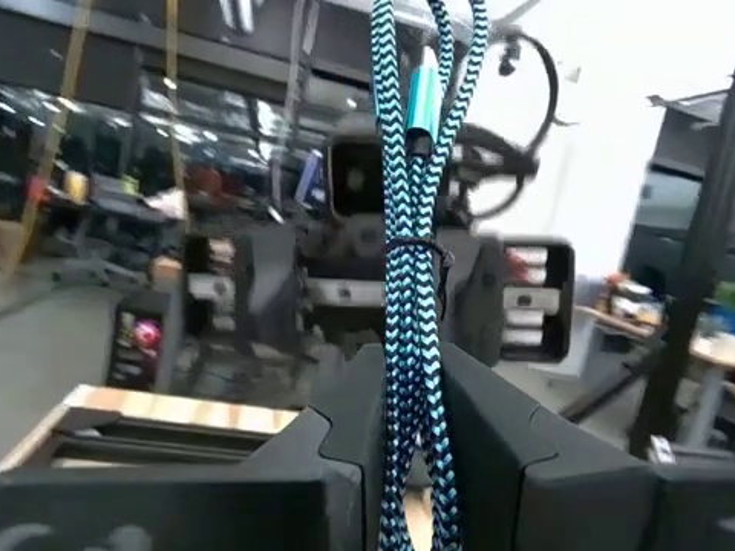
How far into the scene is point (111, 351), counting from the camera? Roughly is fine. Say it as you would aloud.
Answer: two thousand three hundred twenty millimetres
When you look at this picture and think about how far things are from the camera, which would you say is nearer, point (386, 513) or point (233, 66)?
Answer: point (386, 513)
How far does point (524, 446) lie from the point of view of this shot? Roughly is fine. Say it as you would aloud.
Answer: sixty-three millimetres
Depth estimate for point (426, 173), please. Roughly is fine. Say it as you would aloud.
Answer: one hundred nine millimetres
